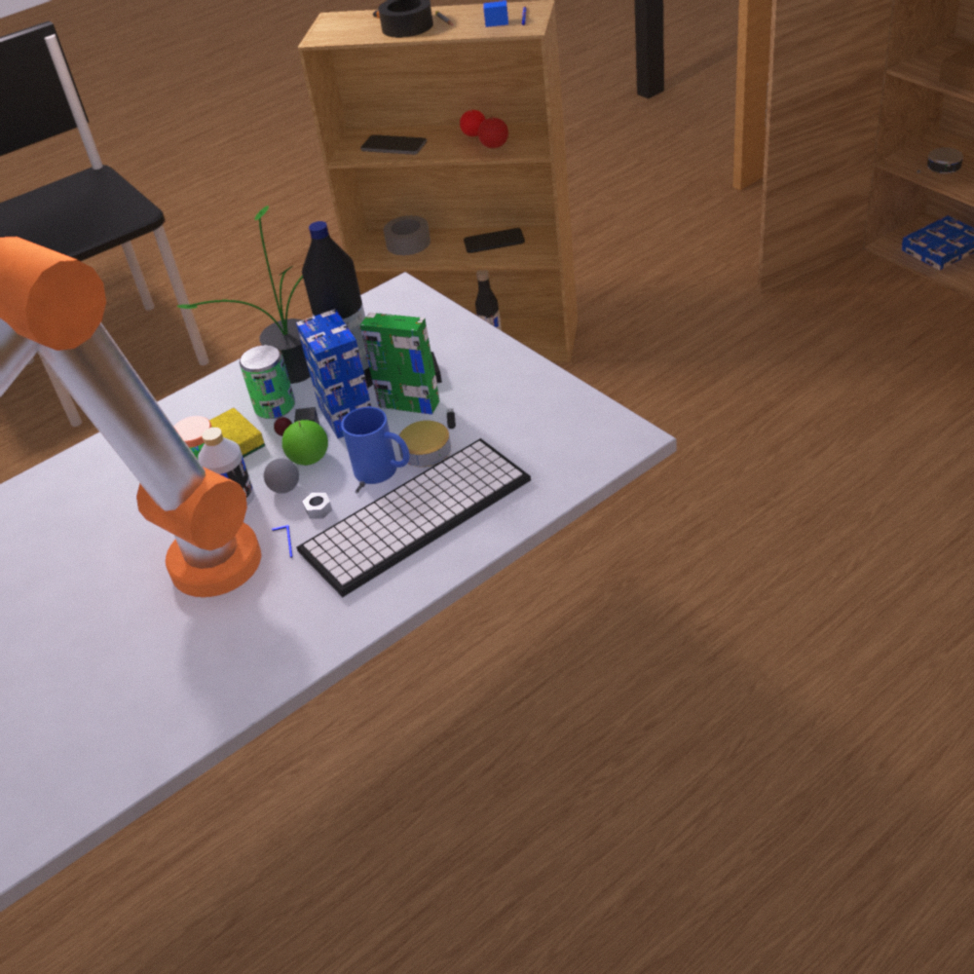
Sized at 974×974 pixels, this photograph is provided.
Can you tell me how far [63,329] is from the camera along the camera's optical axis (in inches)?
52.95

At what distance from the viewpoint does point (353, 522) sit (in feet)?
5.888

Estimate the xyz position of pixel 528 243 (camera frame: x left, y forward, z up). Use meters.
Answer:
(-0.105, 2.951, 0.618)

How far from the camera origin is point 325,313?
1936mm

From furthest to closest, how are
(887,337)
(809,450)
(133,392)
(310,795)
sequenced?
(887,337) > (809,450) > (310,795) > (133,392)

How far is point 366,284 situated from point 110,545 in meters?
1.426

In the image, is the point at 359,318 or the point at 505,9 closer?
the point at 359,318

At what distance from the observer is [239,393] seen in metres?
2.101

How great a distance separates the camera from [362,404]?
1.953 metres

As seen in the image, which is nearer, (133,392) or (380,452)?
(133,392)

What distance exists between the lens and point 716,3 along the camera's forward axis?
4.689m

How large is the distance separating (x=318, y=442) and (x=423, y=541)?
27.5 cm

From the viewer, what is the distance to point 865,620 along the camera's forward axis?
91.37 inches

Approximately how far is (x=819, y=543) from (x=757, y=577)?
166 mm

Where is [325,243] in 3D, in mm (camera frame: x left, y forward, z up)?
(262, 1895, 395)

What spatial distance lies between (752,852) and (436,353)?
1.034m

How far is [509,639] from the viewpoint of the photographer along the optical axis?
2.389 metres
